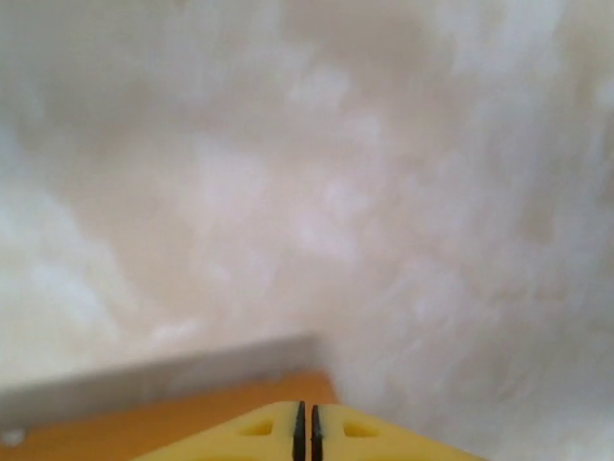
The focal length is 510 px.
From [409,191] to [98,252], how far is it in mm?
102

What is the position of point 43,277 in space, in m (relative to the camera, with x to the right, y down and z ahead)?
(-0.071, 0.013, 0.136)

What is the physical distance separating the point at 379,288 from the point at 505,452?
0.336 feet

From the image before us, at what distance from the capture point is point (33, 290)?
0.135 m

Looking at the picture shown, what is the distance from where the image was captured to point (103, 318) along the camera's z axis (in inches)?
5.65

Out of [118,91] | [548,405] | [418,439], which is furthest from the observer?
[548,405]

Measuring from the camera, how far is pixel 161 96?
5.56 inches

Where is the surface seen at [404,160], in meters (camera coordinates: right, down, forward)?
(0.033, -0.024, 0.175)

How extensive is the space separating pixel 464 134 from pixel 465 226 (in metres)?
0.033

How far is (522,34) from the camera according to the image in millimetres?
186

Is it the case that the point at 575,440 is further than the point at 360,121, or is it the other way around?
the point at 575,440

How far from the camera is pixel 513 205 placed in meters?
0.197

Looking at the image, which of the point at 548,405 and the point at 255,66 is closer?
the point at 255,66

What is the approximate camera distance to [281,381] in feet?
0.551

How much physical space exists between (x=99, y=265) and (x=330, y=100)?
8.5 cm

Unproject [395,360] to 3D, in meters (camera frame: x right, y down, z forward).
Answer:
(0.032, 0.047, 0.185)

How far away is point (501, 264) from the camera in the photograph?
0.199 meters

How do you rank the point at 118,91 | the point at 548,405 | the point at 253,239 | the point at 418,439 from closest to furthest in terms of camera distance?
the point at 418,439 < the point at 118,91 < the point at 253,239 < the point at 548,405

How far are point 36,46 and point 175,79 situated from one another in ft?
0.114

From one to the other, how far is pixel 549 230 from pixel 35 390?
0.627 feet

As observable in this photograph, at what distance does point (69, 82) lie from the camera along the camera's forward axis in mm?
132

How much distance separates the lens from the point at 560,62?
195 millimetres

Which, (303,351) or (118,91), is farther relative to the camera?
(303,351)
